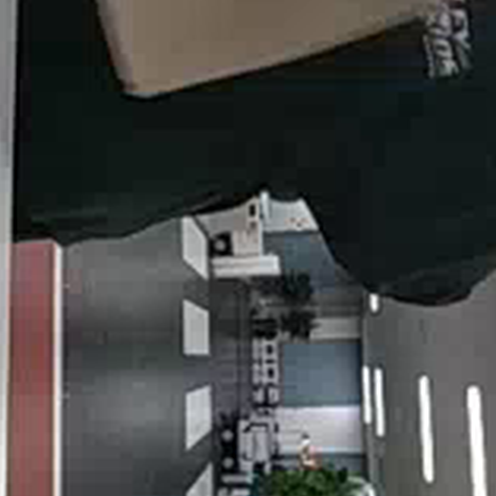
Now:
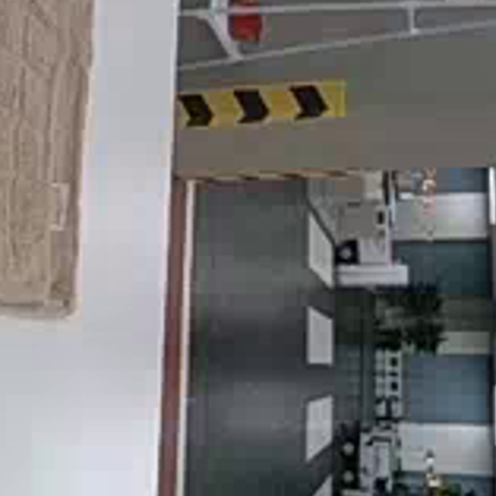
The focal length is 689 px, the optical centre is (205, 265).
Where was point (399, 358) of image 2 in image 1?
[275, 346]
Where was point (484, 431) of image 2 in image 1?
[355, 411]
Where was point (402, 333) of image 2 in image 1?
[277, 321]
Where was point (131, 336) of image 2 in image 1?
out of view
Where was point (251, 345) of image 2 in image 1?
[126, 340]
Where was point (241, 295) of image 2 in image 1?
[115, 290]
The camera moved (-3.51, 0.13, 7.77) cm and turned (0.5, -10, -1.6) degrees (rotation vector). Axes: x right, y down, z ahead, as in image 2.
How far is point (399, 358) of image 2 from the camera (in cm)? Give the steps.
Match in image 1: (275, 346)
Lens distortion: small
Without the rotation = (275, 346) rotated by (-0.5, 10, 1.6) degrees = (398, 359)
Disparity in x = 398 - 399 = -1 px, too small to triangulate
Depth: about 1204.0 cm
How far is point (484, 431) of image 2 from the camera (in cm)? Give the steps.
Match in image 1: (355, 411)
Lens distortion: small
Without the rotation = (355, 411) rotated by (-0.5, 10, 1.6) degrees = (483, 432)
Disparity in x = 483 - 484 = -1 px, too small to triangulate
Depth: about 1150.6 cm
